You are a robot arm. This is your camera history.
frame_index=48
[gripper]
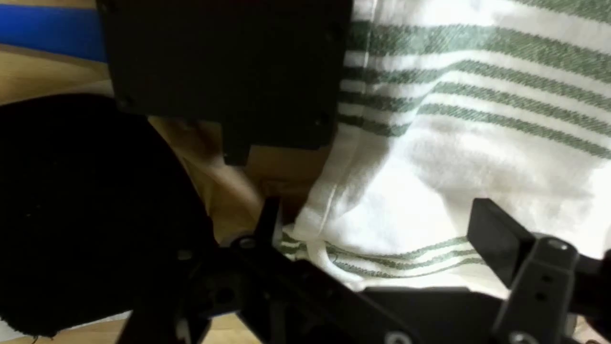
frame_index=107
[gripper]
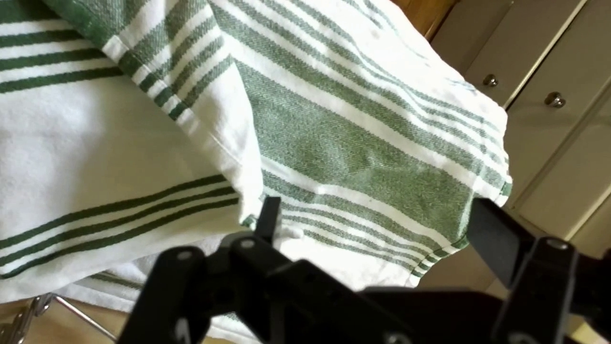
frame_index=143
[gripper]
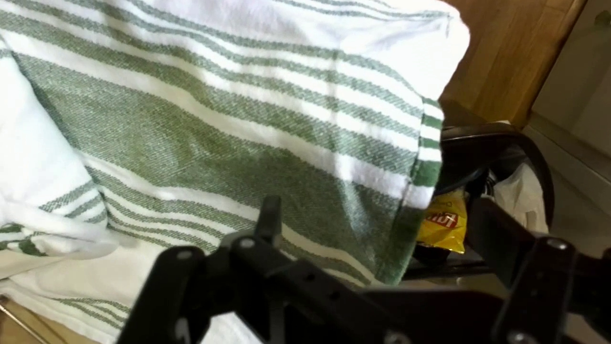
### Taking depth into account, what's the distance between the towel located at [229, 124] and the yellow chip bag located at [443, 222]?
622mm

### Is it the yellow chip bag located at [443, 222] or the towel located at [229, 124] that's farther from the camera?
the yellow chip bag

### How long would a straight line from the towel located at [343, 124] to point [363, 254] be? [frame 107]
137mm

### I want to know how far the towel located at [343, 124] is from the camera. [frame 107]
282mm

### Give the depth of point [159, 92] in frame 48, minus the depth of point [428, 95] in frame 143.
-40mm

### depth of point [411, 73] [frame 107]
286mm

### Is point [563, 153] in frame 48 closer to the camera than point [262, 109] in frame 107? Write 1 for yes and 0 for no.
1

